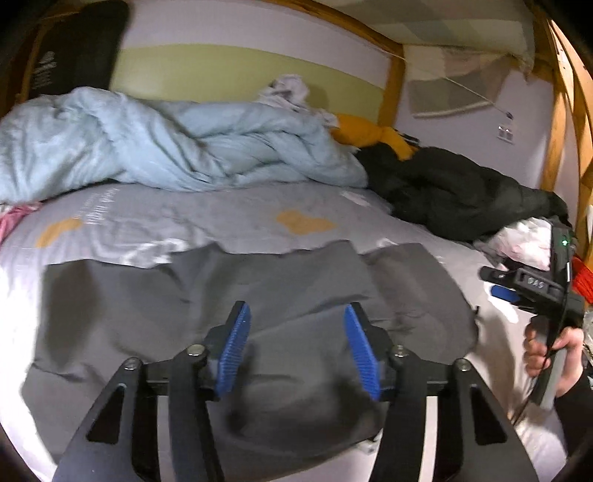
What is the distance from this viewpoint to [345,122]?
93.8cm

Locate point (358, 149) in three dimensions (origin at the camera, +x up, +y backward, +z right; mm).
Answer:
(455, -962, 296)

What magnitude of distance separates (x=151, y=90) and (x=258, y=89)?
0.483 metres

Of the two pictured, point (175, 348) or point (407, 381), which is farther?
point (175, 348)

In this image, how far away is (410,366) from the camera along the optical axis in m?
0.064

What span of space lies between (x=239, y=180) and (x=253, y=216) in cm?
19.4

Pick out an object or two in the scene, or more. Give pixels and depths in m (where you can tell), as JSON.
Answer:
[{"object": "grey garment", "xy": [278, 290]}, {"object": "pale blue duvet", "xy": [166, 145], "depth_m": 0.475}, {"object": "black jacket", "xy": [456, 189], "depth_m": 0.487}]

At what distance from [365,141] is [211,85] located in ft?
2.483

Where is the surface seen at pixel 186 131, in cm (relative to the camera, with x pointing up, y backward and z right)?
(34.7, -55.9, -32.1)

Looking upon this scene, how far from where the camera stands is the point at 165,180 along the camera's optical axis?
0.513 meters

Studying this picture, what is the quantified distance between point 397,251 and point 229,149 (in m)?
0.535

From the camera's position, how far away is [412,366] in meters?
0.064

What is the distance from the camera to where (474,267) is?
462 millimetres

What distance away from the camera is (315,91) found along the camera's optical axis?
945 millimetres

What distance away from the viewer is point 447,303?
0.867 ft

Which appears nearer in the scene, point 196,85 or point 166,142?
point 166,142

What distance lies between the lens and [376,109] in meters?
1.129

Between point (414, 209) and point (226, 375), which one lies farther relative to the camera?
point (414, 209)
